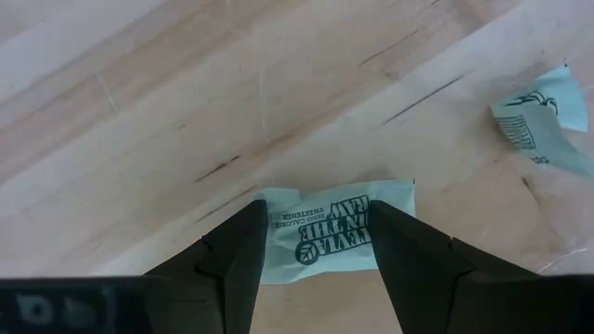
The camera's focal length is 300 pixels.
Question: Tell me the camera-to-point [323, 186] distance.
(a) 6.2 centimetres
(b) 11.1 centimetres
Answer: b

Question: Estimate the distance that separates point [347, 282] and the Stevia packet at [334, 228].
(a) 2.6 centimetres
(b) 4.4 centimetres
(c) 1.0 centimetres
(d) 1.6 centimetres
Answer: a

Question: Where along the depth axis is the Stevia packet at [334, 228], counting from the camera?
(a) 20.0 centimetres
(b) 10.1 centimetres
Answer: b

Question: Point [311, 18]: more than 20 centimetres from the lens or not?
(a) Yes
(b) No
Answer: b

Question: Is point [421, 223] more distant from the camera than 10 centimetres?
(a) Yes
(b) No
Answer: b

